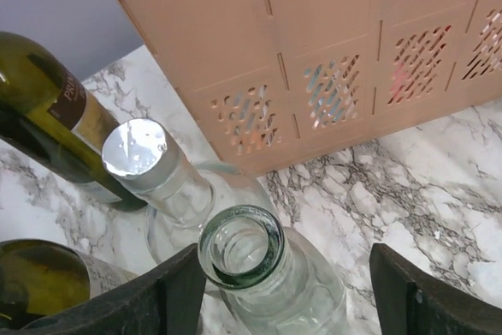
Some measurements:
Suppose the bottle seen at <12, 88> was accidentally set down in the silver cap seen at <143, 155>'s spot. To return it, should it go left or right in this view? left
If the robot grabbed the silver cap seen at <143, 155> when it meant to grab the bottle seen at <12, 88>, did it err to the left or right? right
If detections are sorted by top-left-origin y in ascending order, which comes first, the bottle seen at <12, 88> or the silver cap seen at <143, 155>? the bottle
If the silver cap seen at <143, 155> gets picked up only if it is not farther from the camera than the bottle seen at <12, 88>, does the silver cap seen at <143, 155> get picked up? yes
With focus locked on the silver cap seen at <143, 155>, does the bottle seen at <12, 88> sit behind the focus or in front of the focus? behind the focus
